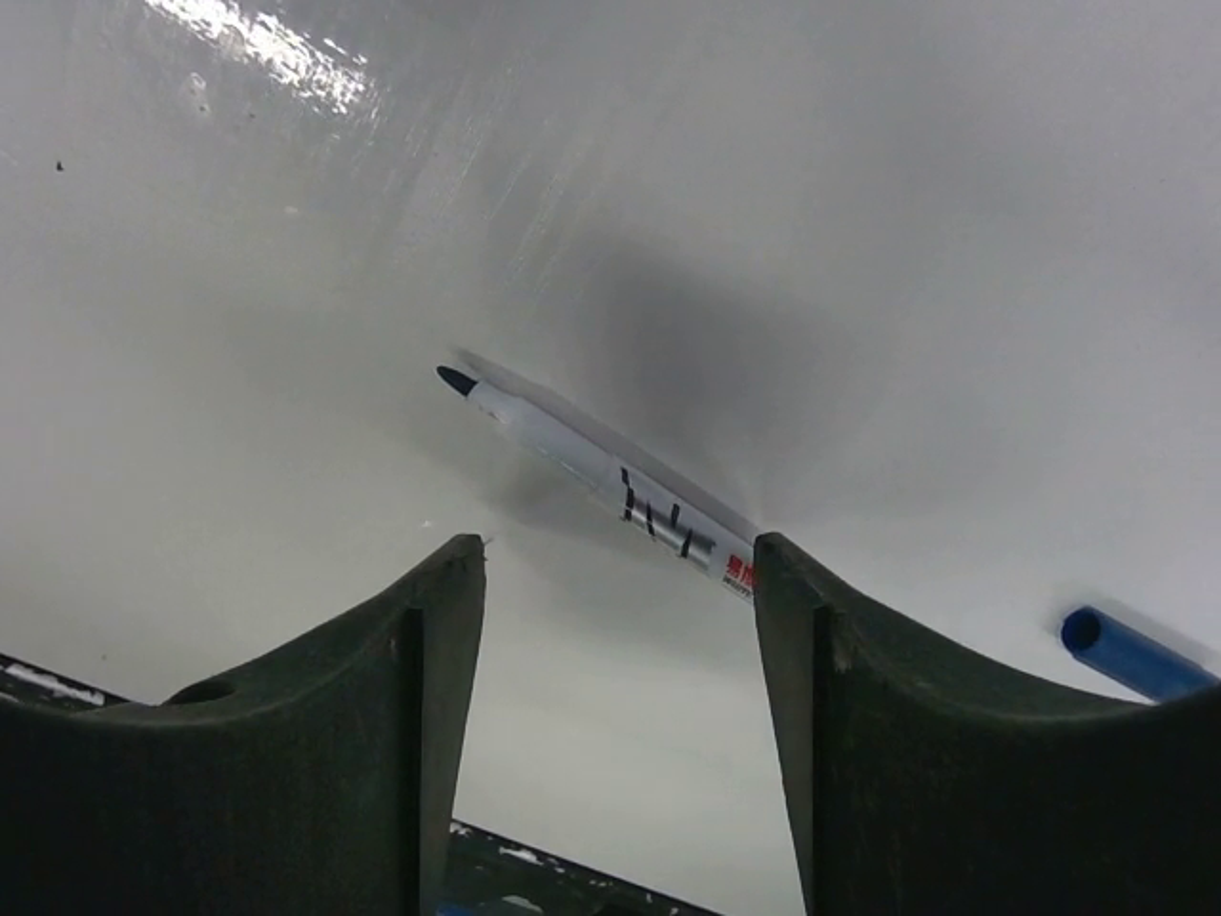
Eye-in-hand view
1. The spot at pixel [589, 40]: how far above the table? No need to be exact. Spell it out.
zero millimetres
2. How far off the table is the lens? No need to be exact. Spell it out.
one hundred fifteen millimetres
